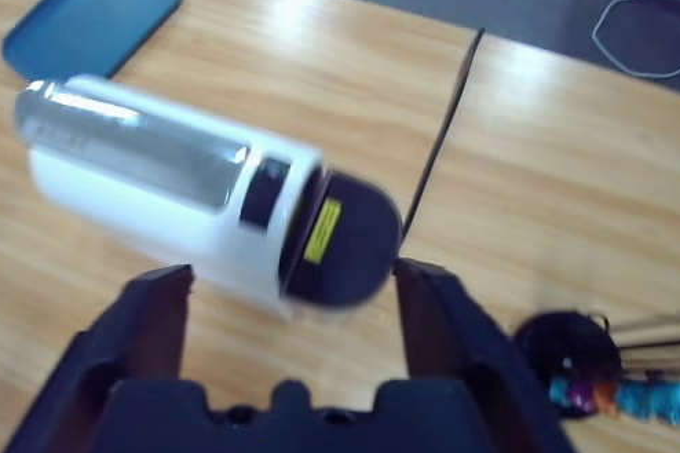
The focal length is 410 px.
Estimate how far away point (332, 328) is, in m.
0.454
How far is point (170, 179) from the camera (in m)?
0.264
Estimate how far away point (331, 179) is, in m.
0.309
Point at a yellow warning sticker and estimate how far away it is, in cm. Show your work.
Pixel: (317, 243)
Opposite edges: (311, 260), (334, 200)
Span in pixels = √((334 − 311)² + (260 − 200)²) = 64 px
Actual span ≈ 4.9 cm
Depth = focal length × actual span / span in pixels = 410 × 4.9 / 64 = 31.4 cm
